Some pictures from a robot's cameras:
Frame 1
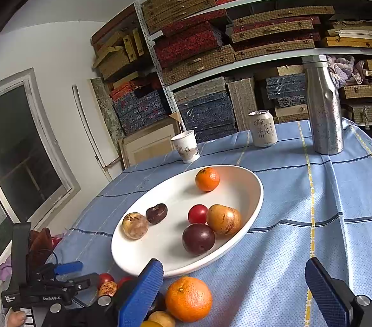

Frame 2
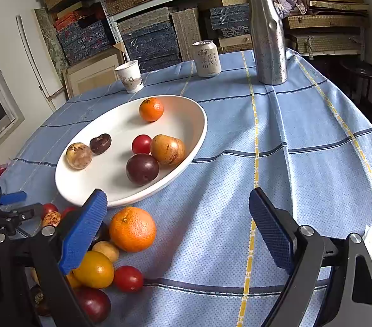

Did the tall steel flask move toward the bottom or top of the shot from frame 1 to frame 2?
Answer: top
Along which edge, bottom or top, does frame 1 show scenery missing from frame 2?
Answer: top
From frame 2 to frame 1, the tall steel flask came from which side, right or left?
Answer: left
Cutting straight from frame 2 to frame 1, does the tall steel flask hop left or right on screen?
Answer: right
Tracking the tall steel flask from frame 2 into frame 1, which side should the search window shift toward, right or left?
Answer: right
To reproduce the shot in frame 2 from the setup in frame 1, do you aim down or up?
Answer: down
